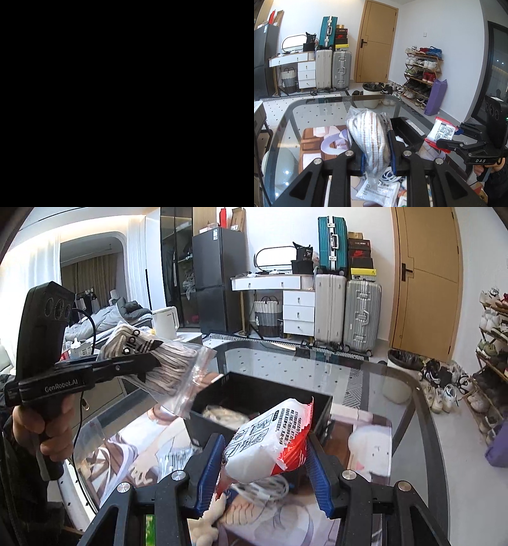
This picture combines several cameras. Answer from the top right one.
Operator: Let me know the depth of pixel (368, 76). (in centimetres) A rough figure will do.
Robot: Approximately 258 cm.
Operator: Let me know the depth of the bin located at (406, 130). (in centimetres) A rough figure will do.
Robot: Approximately 31 cm.
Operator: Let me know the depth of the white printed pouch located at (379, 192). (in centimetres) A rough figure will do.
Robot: Approximately 16 cm.
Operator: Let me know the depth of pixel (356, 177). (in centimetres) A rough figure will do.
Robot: Approximately 20 cm.
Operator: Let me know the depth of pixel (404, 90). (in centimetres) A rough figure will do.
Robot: Approximately 209 cm.
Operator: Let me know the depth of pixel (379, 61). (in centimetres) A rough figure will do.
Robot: Approximately 249 cm.
